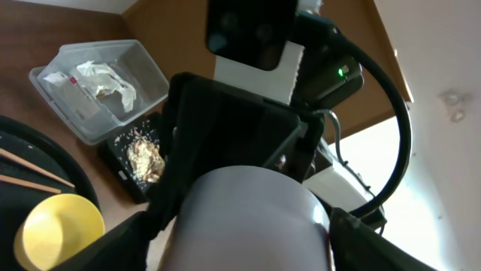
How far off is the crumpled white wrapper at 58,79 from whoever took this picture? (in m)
0.518 m.

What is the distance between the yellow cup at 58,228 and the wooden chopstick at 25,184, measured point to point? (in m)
0.088 m.

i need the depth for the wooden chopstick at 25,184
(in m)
0.389 m.

